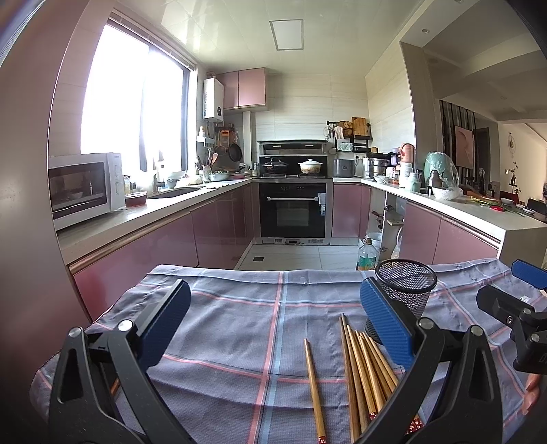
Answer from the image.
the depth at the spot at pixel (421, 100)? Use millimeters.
about 1294mm
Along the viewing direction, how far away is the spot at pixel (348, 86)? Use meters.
about 2.394m
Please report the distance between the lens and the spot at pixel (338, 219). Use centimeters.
about 233.7cm
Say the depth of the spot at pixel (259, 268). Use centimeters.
about 196.7cm
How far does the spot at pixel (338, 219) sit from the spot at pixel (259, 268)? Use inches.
about 41.6in
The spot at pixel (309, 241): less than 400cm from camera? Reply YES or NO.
YES
